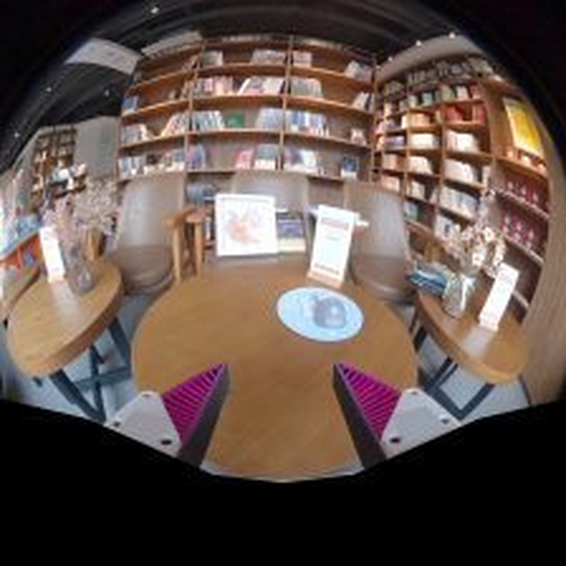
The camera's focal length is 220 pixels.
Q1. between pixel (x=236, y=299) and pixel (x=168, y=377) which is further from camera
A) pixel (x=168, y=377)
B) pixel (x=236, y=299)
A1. B)

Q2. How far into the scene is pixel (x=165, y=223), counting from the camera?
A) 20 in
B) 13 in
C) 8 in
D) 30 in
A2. D)

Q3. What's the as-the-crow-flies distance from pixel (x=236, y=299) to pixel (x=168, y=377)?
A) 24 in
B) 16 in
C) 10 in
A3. C)

